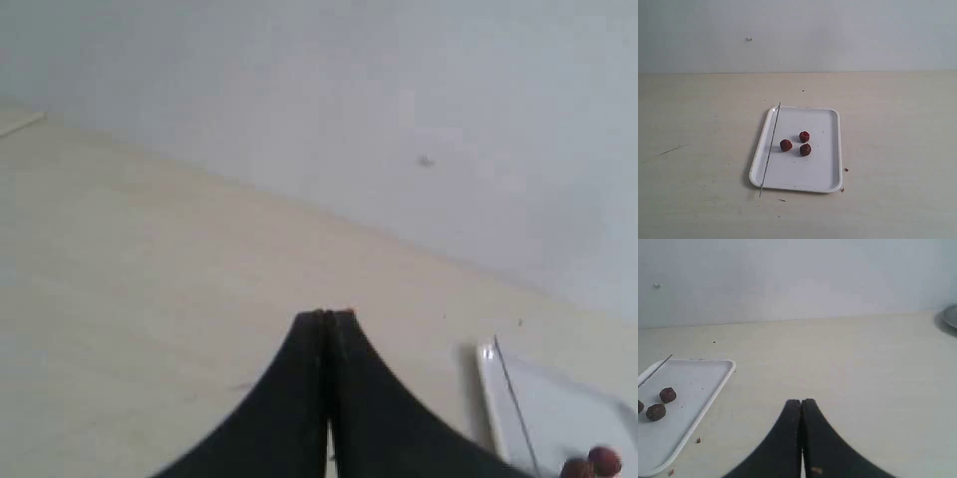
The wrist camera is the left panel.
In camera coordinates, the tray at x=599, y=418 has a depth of 51.2 centimeters.
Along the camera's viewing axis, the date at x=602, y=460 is 42.3 centimeters out.
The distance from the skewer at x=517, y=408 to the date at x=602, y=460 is 7.8 centimeters.
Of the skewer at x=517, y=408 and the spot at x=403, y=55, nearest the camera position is the skewer at x=517, y=408.
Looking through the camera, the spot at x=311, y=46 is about 58.2 centimeters away.
